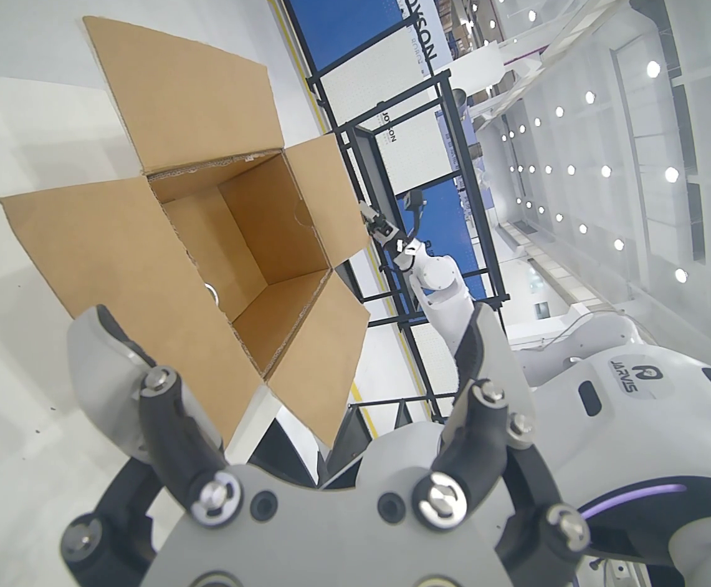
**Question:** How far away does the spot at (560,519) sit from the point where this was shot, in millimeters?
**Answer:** 65mm

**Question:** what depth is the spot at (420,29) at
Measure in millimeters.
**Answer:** 2718mm

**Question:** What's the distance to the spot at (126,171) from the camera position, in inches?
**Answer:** 14.8in

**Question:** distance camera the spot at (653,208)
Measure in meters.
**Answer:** 3.797m

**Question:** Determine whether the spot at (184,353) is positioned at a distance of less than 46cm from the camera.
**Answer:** Yes

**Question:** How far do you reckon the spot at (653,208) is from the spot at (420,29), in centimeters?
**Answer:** 361.1cm

